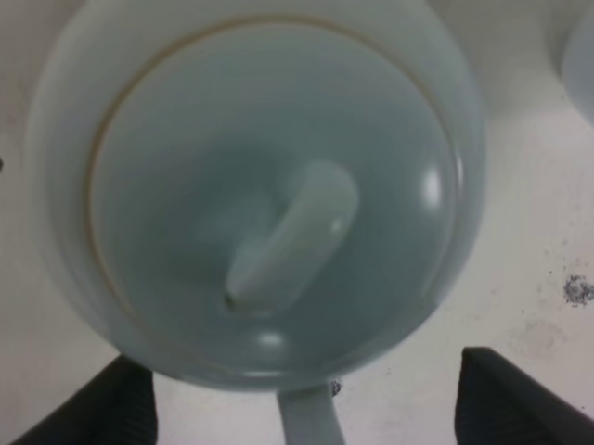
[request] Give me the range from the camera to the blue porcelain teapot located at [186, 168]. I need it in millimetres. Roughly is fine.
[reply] Roughly 67 mm.
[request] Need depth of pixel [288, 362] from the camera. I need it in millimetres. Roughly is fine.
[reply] Roughly 79 mm from the viewpoint.
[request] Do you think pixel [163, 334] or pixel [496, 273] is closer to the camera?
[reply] That would be pixel [163, 334].
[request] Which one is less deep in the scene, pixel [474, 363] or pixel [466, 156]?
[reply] pixel [474, 363]
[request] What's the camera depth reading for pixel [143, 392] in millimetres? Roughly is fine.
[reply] That's 107 mm.
